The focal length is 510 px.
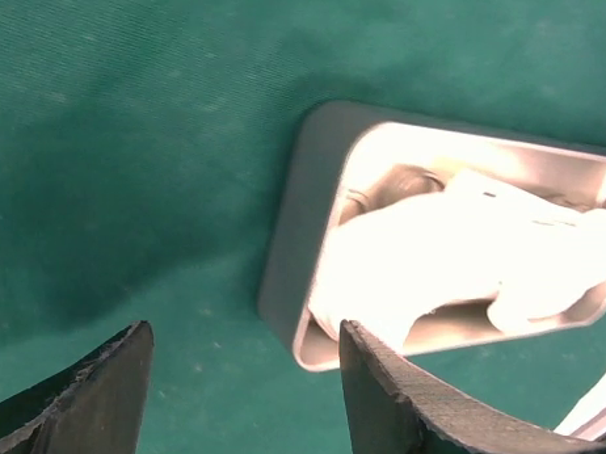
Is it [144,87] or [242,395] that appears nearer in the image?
[144,87]

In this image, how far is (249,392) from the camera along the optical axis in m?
0.20

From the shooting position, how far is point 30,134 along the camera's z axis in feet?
0.41

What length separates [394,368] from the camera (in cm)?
10.4

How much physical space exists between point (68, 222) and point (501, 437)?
0.387 feet

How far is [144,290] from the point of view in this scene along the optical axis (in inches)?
6.27

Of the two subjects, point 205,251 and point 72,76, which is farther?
point 205,251

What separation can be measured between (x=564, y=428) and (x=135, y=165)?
0.42 metres

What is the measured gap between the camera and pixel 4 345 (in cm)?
14.3

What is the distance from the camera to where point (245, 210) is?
166 millimetres

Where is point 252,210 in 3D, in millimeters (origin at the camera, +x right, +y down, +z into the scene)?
(-17, -5, 167)

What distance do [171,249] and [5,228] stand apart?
47 millimetres

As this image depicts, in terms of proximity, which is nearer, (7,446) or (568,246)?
(7,446)

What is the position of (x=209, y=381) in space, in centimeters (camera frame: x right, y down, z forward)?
(-3.6, 5.9, 19.1)

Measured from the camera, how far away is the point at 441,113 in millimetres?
193

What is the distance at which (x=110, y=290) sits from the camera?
15.3cm

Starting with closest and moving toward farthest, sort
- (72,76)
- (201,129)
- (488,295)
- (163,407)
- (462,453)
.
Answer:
1. (462,453)
2. (72,76)
3. (201,129)
4. (163,407)
5. (488,295)

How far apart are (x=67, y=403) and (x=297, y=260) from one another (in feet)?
0.29

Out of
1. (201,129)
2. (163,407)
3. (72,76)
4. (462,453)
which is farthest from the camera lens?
(163,407)

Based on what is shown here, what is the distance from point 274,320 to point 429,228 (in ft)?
0.22

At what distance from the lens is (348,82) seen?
165mm

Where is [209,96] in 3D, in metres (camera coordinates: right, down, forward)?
(-0.027, -0.037, 0.143)

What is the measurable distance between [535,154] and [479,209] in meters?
0.05
